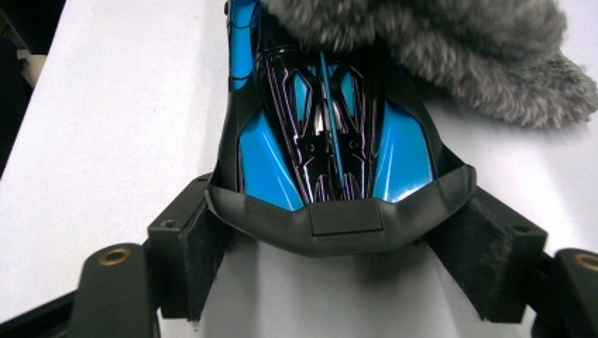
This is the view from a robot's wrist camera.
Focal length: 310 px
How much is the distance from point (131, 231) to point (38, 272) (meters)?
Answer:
0.030
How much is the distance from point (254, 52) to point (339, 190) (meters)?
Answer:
0.048
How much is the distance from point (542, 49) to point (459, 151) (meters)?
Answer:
0.043
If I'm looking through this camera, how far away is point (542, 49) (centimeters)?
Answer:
10.5
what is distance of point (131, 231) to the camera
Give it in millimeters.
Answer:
104
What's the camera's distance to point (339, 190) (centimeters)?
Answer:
7.2
